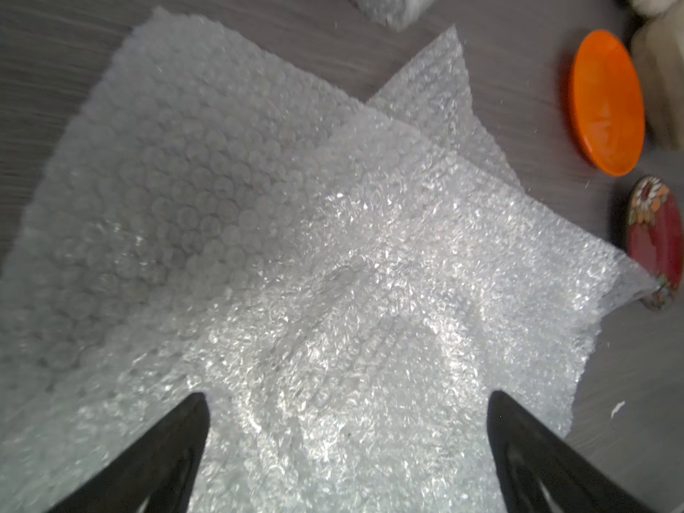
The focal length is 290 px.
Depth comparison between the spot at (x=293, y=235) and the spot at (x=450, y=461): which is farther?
The spot at (x=450, y=461).
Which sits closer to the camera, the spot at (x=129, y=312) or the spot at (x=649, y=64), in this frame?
The spot at (x=129, y=312).
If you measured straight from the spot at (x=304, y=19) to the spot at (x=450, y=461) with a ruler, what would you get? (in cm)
Approx. 29.7 centimetres.
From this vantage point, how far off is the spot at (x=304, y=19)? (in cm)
Approx. 18.0 centimetres.
